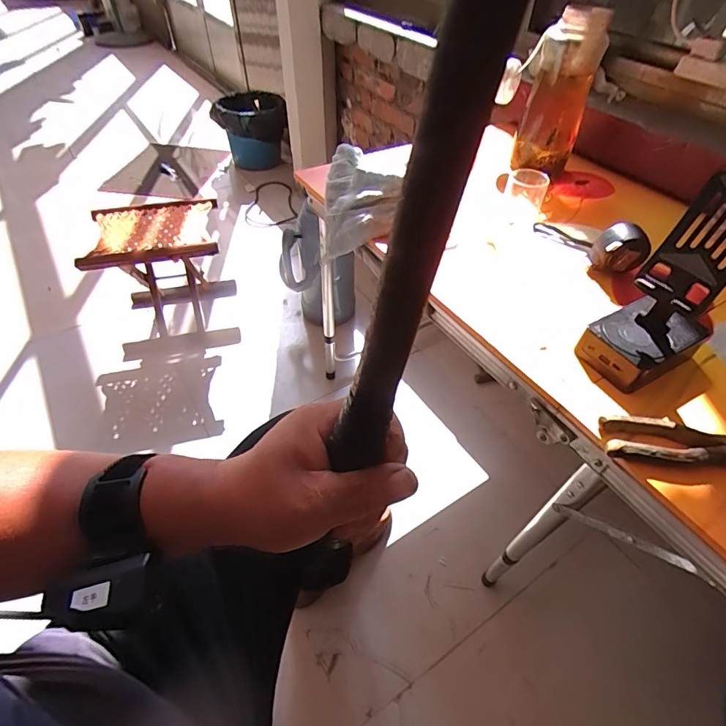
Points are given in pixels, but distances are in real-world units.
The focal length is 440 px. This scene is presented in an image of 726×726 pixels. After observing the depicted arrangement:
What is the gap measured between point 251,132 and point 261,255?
1.934ft

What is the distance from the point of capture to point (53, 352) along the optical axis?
1229 millimetres

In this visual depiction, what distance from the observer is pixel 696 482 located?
390 mm

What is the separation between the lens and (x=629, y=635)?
2.552ft

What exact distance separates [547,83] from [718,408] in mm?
545

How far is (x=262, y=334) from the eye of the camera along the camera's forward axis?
163.2 cm

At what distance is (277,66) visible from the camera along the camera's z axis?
2.379 m

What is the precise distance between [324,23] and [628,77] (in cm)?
87.4

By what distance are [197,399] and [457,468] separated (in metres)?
0.682

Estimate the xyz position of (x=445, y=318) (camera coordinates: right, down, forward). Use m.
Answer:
(0.107, -0.057, 0.564)

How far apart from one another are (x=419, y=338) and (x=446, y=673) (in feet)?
2.562

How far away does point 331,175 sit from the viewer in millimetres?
700

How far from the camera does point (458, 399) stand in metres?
1.184

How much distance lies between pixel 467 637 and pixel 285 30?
5.318 ft

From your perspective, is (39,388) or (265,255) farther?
(265,255)

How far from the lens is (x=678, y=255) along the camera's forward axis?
40.9 centimetres

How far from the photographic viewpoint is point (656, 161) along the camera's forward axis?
0.723 m

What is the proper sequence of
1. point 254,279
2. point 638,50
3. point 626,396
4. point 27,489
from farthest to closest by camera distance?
1. point 254,279
2. point 638,50
3. point 626,396
4. point 27,489

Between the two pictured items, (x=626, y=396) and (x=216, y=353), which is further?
(x=216, y=353)

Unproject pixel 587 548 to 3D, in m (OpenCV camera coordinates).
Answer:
(0.433, 0.358, 0.840)

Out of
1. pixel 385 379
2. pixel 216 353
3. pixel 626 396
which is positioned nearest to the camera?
pixel 385 379

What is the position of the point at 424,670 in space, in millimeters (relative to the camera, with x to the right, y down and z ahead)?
(103, 520, 736)

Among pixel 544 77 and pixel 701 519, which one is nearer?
pixel 701 519
